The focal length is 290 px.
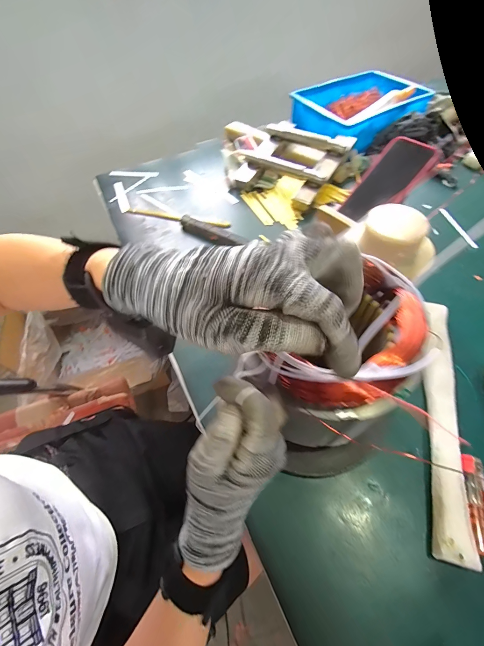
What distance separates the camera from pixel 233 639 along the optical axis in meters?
0.780

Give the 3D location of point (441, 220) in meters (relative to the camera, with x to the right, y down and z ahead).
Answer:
(0.377, -0.193, 0.544)

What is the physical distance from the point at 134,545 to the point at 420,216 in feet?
1.840

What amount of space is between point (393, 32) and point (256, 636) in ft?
7.500

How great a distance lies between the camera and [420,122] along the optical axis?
24.28 inches

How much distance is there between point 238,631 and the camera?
0.786 m

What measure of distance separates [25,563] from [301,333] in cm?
24.2

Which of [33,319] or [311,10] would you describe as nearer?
[33,319]

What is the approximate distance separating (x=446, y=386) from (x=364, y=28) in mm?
1697

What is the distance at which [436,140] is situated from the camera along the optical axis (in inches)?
25.67

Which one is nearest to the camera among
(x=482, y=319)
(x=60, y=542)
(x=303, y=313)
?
(x=303, y=313)

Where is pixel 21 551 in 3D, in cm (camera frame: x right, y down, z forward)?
(-15.0, 15.5, 19.5)

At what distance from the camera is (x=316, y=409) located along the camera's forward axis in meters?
0.217

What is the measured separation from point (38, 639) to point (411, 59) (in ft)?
6.955

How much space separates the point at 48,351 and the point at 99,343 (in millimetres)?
219

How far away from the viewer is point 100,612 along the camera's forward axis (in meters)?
0.318

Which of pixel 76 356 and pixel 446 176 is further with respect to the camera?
pixel 76 356

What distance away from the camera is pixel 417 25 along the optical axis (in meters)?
1.260

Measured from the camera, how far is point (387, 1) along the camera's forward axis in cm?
119.3

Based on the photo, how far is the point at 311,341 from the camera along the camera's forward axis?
5.62 inches

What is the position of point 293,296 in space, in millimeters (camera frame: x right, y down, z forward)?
(24, -13, 138)

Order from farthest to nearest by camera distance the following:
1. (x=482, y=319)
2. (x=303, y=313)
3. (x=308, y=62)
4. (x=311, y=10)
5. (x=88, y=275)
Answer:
(x=308, y=62) → (x=311, y=10) → (x=482, y=319) → (x=88, y=275) → (x=303, y=313)

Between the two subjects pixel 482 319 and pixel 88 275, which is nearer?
pixel 88 275
